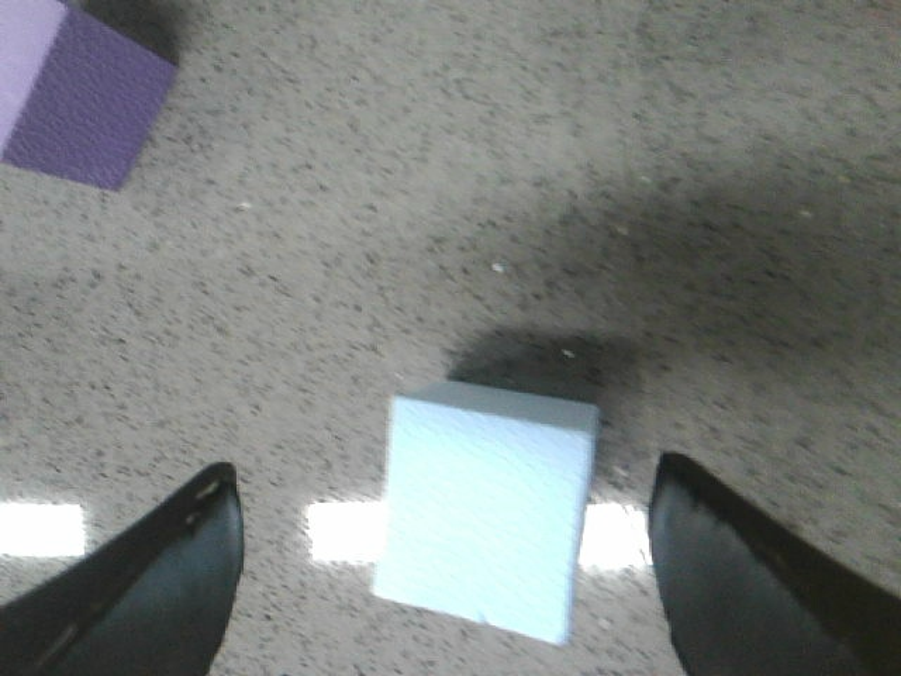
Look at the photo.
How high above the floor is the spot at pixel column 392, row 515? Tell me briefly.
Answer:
Its height is 6.0 centimeters.
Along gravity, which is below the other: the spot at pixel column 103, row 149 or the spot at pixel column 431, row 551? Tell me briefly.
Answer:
The spot at pixel column 103, row 149 is lower.
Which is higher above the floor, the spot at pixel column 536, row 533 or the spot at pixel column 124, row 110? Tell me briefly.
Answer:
It's the spot at pixel column 536, row 533.
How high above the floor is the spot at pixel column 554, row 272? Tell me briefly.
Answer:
It's 0.0 centimeters up.
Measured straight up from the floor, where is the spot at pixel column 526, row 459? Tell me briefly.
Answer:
It's 6.0 centimeters up.
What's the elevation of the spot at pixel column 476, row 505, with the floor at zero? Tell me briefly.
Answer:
It's 6.0 centimeters up.
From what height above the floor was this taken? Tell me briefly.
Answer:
It's 26.0 centimeters up.
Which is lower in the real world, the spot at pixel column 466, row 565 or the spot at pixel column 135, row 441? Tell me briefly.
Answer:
It's the spot at pixel column 135, row 441.
